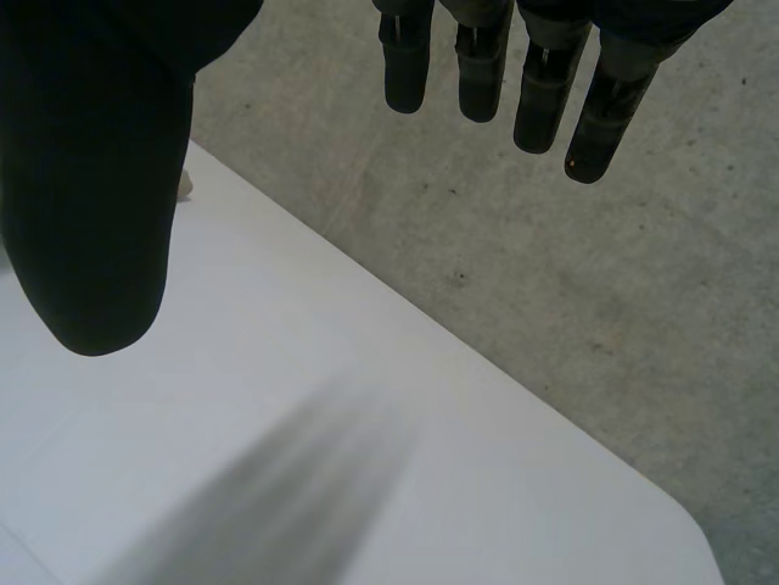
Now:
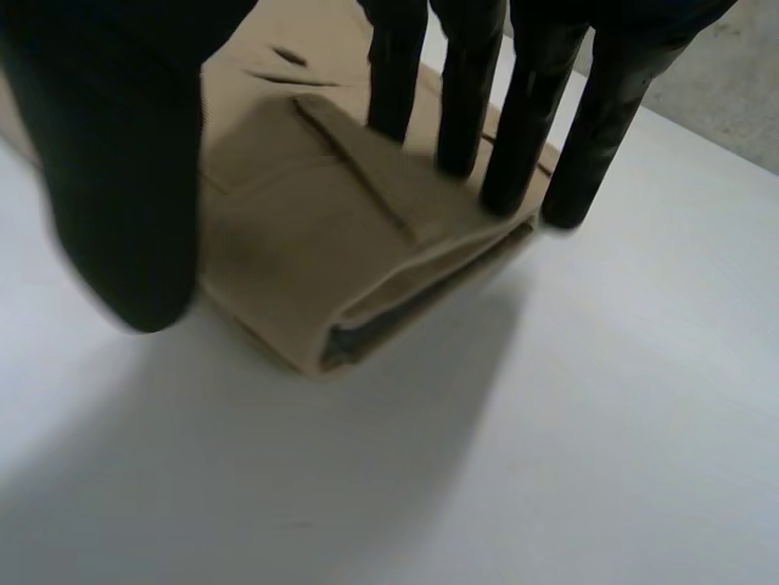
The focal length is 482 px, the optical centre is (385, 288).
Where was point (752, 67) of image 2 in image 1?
[623, 383]
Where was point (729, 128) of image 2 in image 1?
[607, 429]
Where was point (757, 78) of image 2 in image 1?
[627, 393]
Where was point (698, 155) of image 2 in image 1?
[576, 459]
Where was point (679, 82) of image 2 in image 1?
[565, 381]
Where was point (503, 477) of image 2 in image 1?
out of view
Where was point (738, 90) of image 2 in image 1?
[613, 399]
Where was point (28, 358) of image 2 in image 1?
out of view
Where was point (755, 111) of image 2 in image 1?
[627, 419]
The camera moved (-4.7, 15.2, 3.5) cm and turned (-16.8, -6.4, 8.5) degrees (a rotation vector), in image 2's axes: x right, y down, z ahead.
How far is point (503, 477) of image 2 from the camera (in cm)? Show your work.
Match in image 1: out of view, so can't triangulate
Depth by eye ≈ 27.3 cm
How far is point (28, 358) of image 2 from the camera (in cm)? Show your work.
Match in image 1: out of view, so can't triangulate
Depth by eye ≈ 25.1 cm
